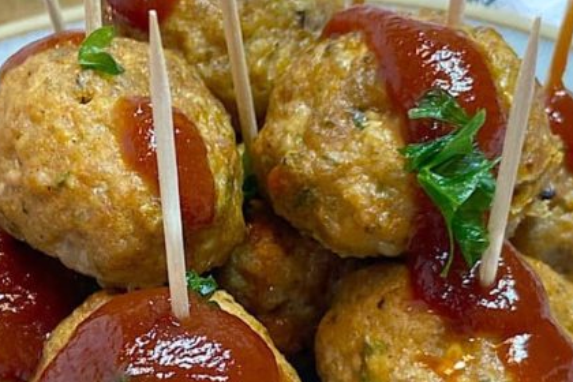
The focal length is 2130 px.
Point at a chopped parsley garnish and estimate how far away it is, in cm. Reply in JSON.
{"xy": [453, 172], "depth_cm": 33.2}
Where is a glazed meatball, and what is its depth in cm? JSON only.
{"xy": [371, 130], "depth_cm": 33.5}
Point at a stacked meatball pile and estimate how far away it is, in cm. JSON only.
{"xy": [259, 269], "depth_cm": 35.6}
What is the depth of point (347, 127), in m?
0.336
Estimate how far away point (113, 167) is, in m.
0.326
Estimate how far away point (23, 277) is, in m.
0.345
